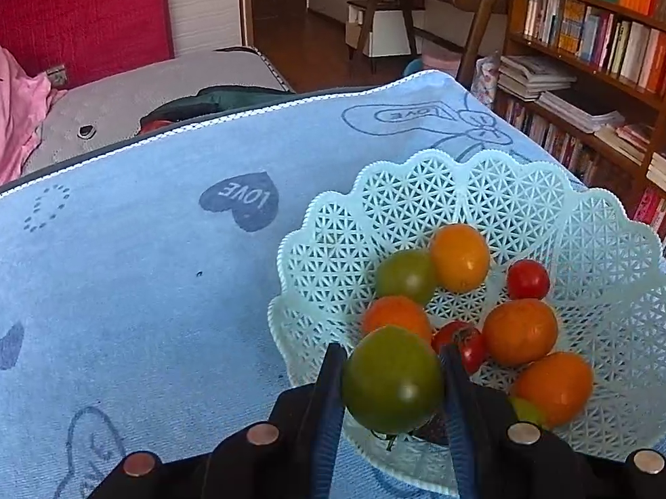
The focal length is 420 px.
Turning the picture 90 degrees clockwise into portrait, which half would hold the basket at (617, 307), the bottom or top?
bottom

If a spotlight crossed the photo starting at the left edge, would it light the basket at (617, 307) before or after lighting the centre?
after

Sliding a ruler held flat across the picture from its top edge downward, which of the orange tomato at (459, 249) or the orange fruit at (519, 328) does the ruler reach first?
the orange tomato

Which direction, left or right from the camera's perspective, does the orange fruit at (519, 328) travel if someone pushes it directly away from the green tomato at (391, 386)?
right

